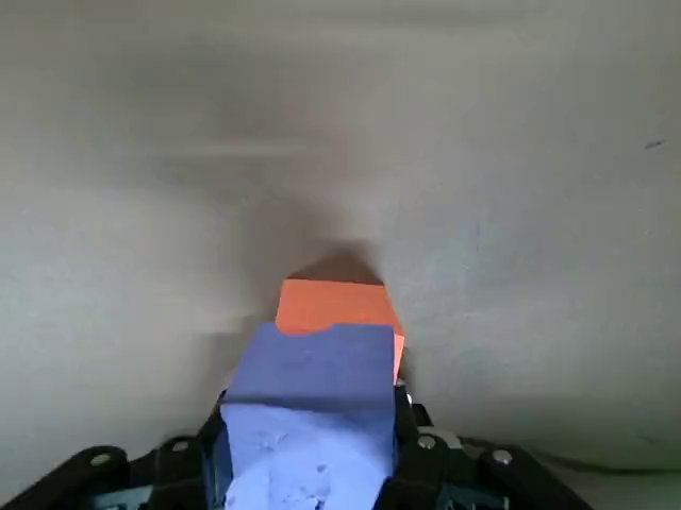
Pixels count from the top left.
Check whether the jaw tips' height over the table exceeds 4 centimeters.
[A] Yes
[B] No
A
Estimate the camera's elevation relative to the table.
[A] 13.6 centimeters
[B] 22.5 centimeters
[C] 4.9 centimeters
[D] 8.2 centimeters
B
